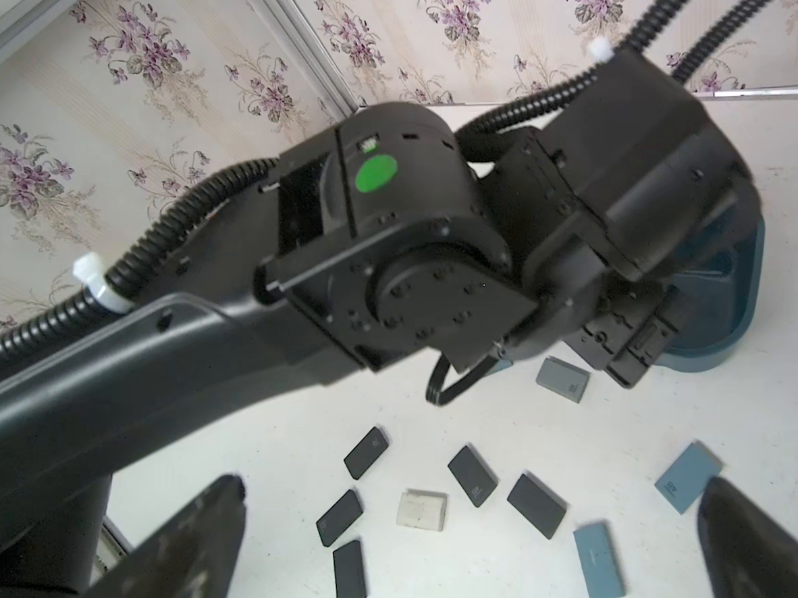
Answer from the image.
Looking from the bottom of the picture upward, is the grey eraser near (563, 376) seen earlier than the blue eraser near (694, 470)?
No.

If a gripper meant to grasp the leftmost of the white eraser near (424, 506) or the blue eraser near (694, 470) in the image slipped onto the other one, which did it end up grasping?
The blue eraser.

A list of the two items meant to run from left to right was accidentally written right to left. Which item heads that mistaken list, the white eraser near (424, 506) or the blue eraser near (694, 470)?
The blue eraser.

